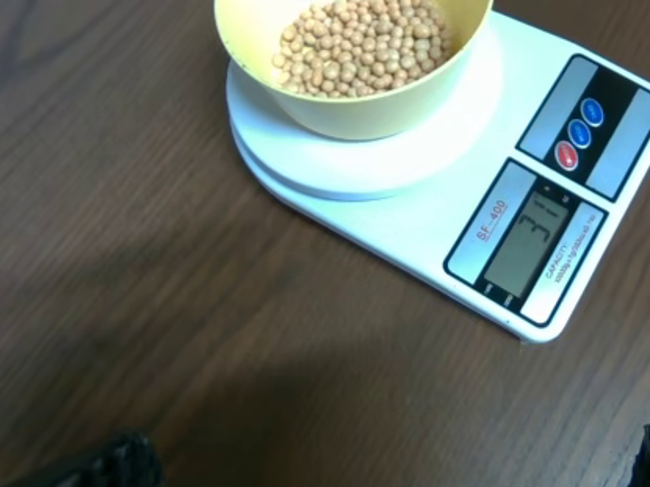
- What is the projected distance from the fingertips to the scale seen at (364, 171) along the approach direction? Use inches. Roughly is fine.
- About 7in.
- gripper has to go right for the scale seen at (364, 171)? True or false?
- False
